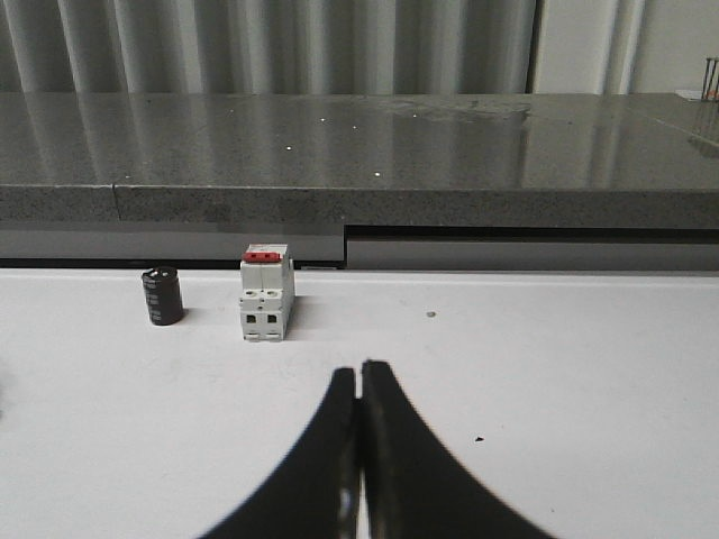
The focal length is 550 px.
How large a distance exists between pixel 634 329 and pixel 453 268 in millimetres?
184

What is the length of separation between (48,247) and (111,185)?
11.9 centimetres

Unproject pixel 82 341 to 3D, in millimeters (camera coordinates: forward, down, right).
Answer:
(477, 73, -234)

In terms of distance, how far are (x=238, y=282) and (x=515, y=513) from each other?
0.530 metres

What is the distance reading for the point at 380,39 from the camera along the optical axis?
40.95 inches

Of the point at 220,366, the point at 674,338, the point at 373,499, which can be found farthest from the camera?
the point at 674,338

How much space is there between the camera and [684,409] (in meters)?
0.395

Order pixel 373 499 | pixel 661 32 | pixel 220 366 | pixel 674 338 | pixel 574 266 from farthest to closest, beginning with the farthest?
pixel 661 32, pixel 574 266, pixel 674 338, pixel 220 366, pixel 373 499

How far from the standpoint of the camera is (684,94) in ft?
3.460

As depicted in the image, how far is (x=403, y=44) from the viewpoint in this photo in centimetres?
104.2

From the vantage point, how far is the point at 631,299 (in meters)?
0.538

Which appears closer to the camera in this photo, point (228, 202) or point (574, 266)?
point (228, 202)

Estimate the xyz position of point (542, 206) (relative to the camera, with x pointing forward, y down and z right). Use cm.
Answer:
(54.7, -5.0, 18.3)

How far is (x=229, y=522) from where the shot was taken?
0.065m

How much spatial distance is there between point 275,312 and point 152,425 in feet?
0.420

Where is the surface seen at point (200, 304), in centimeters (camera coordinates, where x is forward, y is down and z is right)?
(53.4, 4.7, -15.0)

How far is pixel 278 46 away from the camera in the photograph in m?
1.065

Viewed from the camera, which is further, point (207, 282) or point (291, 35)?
point (291, 35)

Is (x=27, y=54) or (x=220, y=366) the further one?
(x=27, y=54)

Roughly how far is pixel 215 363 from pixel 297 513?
0.403 meters

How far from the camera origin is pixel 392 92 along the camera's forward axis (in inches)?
41.98

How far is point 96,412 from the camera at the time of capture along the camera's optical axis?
0.397 m

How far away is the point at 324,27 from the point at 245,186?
59.5 centimetres
